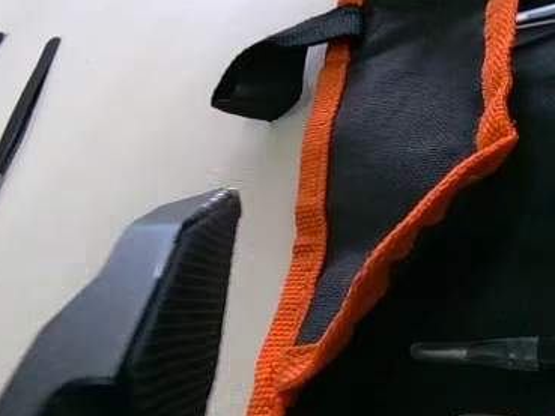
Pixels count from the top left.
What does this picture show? A dark gripper finger is beside a black fabric pouch with orange trim on a pale surface, with a few slim tools or tips partly in view.
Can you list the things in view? I can see a black fabric pouch with orange edging, a black fabric loop, a dark gripper finger, a thin dark pointed item, a slim item with a clear tip, part of a shiny metal rod and a pale surface.
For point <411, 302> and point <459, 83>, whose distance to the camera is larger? When point <411, 302> and point <459, 83> are compared by camera distance, the farther is point <459, 83>.
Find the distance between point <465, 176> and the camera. From the viewpoint of this photo, point <465, 176> is 12.9 cm away.
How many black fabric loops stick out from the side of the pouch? There is one black fabric loop sticking out.
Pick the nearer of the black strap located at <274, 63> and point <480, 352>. In the comparison between the black strap located at <274, 63> and point <480, 352>, the closer to the camera is point <480, 352>.
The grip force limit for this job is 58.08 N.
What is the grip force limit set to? The grip force limit is 58.08 N.
